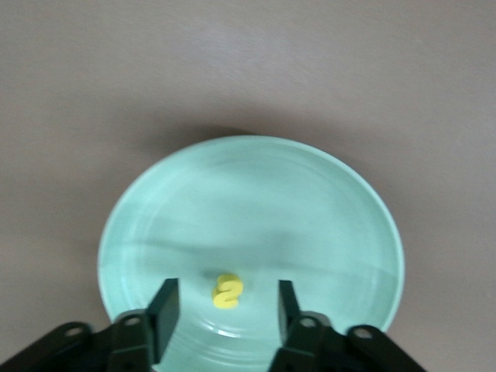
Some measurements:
From the tips of the fingers, how far forward along the approach axis is the green plate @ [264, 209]?
A. 4.2 cm
B. 2.2 cm
A
The green plate - up or down from the gripper axis in the wrist image?
A. up
B. down
A
Please report the left/right offset of the green plate from the gripper.
A. left 2.1 cm
B. right 2.1 cm
B
